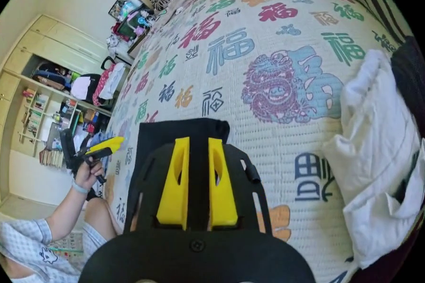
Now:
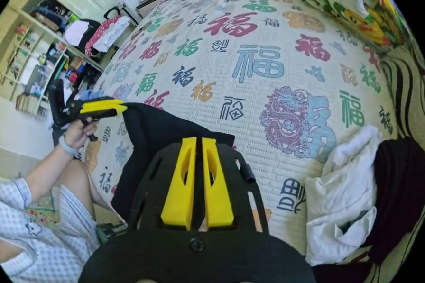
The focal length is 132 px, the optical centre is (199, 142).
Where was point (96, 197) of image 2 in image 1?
[117, 229]
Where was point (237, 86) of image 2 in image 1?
[212, 78]
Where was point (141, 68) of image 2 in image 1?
[136, 101]
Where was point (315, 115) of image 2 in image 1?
[304, 68]
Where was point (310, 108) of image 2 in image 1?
[295, 63]
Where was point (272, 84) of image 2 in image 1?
[246, 60]
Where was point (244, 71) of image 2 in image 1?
[216, 63]
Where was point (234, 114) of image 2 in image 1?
[215, 105]
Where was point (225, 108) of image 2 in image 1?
[205, 104]
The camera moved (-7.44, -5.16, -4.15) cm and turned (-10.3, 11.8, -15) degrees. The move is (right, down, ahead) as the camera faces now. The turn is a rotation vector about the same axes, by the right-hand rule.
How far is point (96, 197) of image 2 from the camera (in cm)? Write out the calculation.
Same point in image 1: (117, 229)
Lens distortion: too large to triangulate
Depth: about 49.1 cm
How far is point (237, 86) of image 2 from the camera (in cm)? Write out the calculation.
Same point in image 1: (212, 78)
Lens distortion: too large to triangulate
Depth: about 30.1 cm
